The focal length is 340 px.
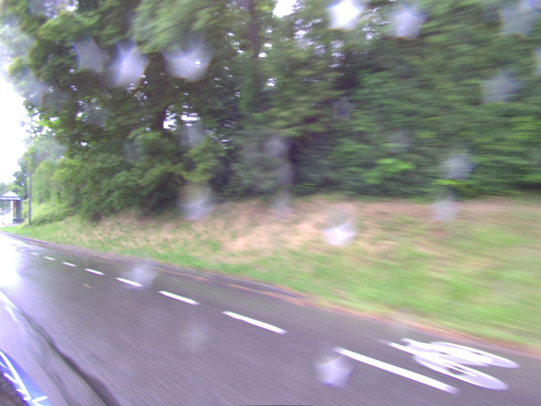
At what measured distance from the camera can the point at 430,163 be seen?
7.06 meters

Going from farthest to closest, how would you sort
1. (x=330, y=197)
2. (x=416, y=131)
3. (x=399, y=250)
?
(x=330, y=197)
(x=416, y=131)
(x=399, y=250)

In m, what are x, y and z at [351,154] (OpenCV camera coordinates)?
(1.98, -1.15, 8.12)

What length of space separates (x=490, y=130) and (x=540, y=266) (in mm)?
2701

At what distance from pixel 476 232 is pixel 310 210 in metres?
3.89

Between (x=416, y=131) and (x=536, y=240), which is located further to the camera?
(x=416, y=131)

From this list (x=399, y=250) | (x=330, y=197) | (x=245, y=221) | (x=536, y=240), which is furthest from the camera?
(x=245, y=221)

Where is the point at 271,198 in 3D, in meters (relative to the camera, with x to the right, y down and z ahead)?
(0.04, -0.14, 10.41)

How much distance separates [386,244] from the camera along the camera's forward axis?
645cm

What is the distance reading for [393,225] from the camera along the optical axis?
6923mm

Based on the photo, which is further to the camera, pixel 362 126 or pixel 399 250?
pixel 362 126

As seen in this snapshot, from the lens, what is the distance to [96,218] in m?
18.1

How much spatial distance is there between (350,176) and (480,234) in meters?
3.17

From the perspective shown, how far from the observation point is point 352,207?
320 inches

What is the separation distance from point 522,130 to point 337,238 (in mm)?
3925

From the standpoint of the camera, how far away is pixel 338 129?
8.33 meters

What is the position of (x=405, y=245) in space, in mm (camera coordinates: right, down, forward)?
(2513, 769, 6185)

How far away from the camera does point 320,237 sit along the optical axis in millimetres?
7528

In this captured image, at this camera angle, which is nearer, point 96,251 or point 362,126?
point 362,126

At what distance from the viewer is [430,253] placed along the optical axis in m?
5.83

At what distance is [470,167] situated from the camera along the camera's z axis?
6.63 m

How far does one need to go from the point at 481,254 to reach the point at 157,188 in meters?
10.6

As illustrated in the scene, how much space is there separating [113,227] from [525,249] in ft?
49.3
